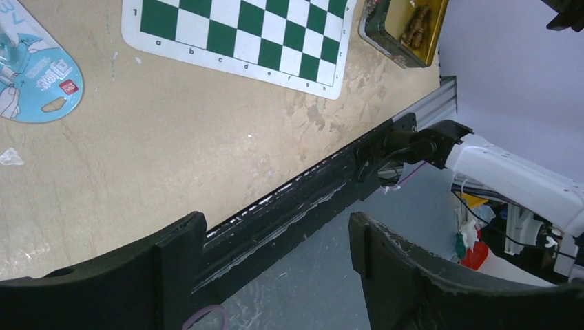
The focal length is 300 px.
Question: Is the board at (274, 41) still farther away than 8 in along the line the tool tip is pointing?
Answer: yes

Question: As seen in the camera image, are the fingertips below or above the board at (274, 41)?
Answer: The fingertips appear below the board at (274, 41) in the camera image.

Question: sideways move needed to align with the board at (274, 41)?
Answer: Maybe 0.9 in to the left.

